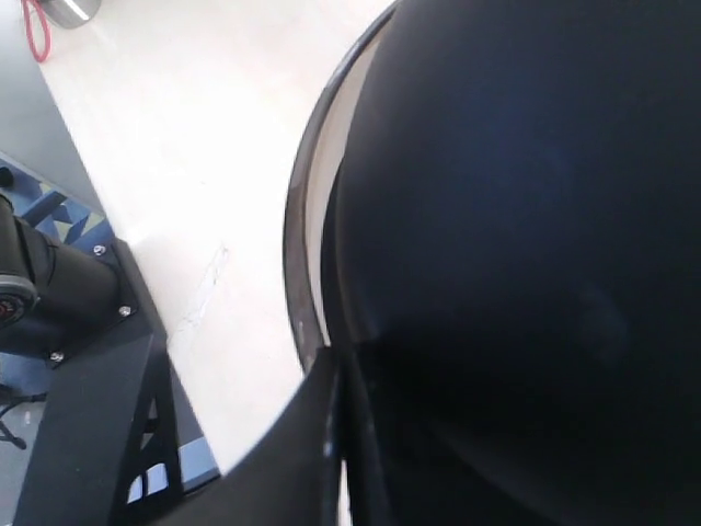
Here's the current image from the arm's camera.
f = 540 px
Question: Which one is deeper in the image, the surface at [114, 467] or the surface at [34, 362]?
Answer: The surface at [34, 362].

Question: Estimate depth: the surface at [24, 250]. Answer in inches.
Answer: ~16.4 in.

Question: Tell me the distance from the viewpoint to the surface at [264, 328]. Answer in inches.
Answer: ~19.2 in.

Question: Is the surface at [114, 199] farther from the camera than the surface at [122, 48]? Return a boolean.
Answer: False

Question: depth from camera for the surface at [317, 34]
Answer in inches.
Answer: ~24.4 in.

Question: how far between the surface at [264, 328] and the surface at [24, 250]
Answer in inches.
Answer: ~7.8 in.

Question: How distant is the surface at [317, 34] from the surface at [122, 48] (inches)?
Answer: ~10.4 in.

